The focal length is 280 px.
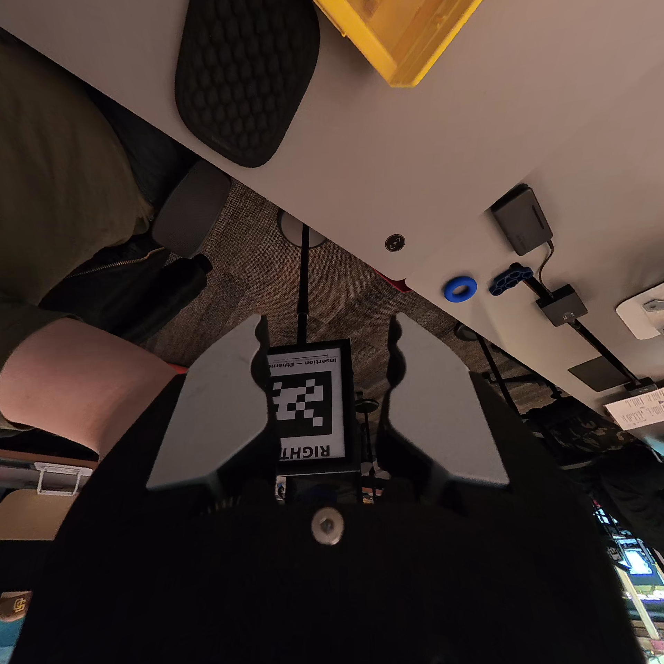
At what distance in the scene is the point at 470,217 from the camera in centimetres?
46.2

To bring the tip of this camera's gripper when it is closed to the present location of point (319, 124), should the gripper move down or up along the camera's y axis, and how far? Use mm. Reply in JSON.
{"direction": "up", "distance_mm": 262}

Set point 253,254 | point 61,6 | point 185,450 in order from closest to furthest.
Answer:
point 185,450
point 61,6
point 253,254

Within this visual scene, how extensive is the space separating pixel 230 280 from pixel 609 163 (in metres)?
1.396

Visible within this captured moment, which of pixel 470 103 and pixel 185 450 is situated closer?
pixel 185 450

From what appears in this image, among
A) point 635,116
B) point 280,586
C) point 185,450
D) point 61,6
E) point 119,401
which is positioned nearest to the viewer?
point 280,586

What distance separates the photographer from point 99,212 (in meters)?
0.443

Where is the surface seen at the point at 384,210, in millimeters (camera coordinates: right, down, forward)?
(85, -197, 451)

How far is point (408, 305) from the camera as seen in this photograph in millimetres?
1596

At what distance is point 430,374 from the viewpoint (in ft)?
0.297

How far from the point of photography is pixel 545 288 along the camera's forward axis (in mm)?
613

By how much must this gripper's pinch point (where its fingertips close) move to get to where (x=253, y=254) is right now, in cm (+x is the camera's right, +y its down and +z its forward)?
(-37.3, -36.6, 118.7)

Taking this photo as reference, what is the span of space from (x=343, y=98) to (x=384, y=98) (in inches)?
1.99

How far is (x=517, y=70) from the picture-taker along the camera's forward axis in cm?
32.4

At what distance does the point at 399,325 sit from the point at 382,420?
0.166ft

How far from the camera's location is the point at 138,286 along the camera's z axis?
0.646 meters

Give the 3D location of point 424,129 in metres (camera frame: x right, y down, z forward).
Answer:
(0.122, -0.267, 0.367)

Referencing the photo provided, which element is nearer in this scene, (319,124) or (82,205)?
(319,124)

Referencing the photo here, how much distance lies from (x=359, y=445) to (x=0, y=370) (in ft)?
1.517

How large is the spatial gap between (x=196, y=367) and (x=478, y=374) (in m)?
0.094

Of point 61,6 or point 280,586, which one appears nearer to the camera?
point 280,586

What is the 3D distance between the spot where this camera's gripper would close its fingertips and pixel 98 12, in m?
0.423

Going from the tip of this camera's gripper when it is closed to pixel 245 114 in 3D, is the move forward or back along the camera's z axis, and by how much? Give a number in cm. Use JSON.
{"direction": "forward", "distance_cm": 19.2}

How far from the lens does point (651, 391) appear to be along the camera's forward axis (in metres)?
0.934

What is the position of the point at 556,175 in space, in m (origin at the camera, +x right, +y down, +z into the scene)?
(0.354, -0.246, 0.438)

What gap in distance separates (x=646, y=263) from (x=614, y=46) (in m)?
0.457

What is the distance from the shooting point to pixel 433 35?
0.249 metres
